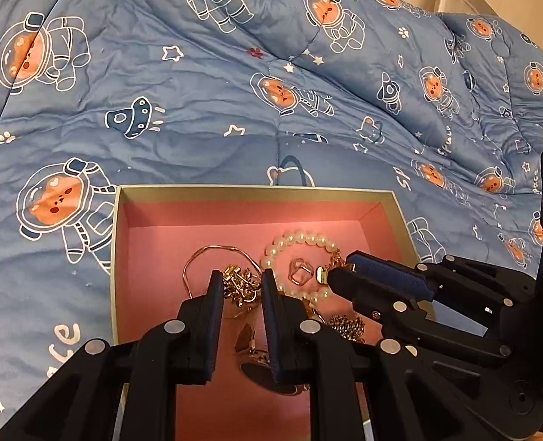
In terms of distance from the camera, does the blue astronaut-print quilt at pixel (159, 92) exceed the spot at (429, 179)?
no

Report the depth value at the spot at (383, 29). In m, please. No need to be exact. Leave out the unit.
0.31

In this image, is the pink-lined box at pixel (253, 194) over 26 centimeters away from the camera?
no

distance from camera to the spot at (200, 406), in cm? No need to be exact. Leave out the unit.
12

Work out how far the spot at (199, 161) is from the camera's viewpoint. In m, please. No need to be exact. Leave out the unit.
0.21

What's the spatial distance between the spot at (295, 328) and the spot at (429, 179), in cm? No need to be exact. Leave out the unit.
36

